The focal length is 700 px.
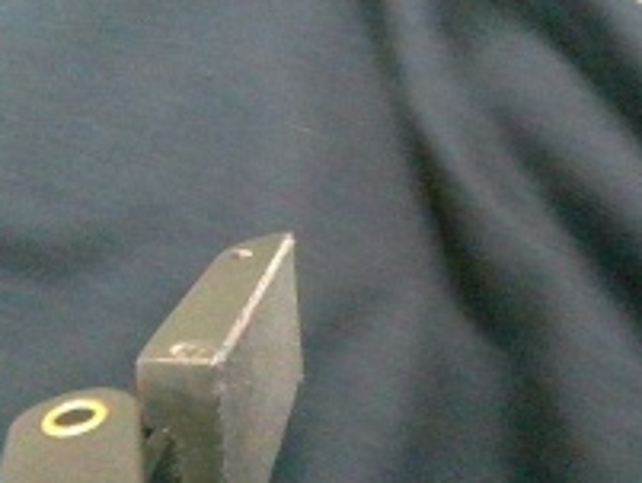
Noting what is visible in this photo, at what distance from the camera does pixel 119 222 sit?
198mm

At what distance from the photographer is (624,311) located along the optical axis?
0.17 m

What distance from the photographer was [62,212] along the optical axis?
20.2 centimetres

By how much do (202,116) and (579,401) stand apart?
5.28 inches

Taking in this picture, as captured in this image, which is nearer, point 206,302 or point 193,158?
point 206,302

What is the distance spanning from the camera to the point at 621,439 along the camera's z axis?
0.15 m

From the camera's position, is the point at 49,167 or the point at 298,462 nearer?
the point at 298,462

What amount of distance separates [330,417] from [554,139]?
0.334ft

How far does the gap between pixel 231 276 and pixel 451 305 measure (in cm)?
9.1

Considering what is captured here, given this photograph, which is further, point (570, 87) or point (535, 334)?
point (570, 87)

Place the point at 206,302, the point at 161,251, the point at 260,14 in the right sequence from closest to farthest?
the point at 206,302 → the point at 161,251 → the point at 260,14

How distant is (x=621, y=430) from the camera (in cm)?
15.1

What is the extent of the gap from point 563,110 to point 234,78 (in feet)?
0.33

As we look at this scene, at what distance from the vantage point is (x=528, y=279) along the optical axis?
0.17 meters

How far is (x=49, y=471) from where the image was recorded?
6.4cm

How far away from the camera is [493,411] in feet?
0.52

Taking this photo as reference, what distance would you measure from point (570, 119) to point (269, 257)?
0.13 m

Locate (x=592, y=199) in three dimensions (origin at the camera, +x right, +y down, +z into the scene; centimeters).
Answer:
(7.5, -1.2, 18.3)

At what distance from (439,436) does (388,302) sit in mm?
36

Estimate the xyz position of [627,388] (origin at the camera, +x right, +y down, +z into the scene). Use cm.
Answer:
(7.3, 3.5, 15.6)

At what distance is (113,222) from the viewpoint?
0.651 feet

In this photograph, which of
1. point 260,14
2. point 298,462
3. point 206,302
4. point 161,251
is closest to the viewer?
point 206,302

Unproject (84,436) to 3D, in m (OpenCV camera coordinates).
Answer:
(-0.022, 0.018, 0.068)
